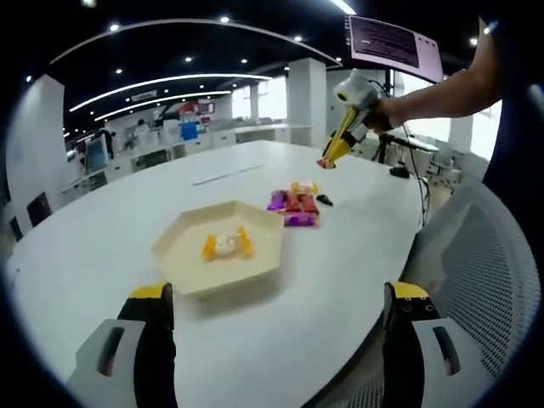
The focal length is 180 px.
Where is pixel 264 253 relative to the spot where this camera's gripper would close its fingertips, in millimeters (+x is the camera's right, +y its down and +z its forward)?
(-17, 18, 133)

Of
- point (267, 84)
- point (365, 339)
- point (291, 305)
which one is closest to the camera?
point (365, 339)

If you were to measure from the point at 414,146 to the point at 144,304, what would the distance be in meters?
0.967

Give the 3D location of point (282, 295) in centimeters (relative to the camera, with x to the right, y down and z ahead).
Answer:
(0.6, 10.6, 19.9)

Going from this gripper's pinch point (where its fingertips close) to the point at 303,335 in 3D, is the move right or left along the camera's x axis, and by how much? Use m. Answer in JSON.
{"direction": "right", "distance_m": 0.029}

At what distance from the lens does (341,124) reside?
1.108ft

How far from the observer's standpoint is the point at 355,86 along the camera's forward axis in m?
0.263

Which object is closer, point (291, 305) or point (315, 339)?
point (315, 339)

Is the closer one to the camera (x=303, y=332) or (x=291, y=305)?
(x=303, y=332)

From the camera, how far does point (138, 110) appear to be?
4.118 meters

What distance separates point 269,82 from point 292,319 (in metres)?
6.027

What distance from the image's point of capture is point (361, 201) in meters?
0.411

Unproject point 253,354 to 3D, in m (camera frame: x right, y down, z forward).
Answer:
(-0.024, 0.144, 0.130)

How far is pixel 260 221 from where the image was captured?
0.317 meters

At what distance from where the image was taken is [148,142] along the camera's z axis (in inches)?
69.30

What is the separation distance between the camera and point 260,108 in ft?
16.988

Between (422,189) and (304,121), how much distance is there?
404.1 centimetres

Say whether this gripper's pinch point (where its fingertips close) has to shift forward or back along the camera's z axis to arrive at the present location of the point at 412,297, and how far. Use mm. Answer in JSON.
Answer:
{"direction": "back", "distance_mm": 52}

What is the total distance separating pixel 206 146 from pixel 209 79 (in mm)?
4268

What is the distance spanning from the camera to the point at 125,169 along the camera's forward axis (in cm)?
159.6

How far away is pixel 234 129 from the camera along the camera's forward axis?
3090 mm

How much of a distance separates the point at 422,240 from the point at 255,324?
12.69 inches

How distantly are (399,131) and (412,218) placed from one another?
2.375ft

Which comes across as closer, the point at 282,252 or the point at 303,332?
the point at 303,332

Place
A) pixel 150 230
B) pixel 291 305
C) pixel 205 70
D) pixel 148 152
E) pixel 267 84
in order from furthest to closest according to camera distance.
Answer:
pixel 267 84 > pixel 205 70 > pixel 148 152 > pixel 150 230 > pixel 291 305

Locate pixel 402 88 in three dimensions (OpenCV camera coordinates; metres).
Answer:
(2.843, -2.705, 2.664)

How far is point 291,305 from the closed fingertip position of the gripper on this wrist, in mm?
90
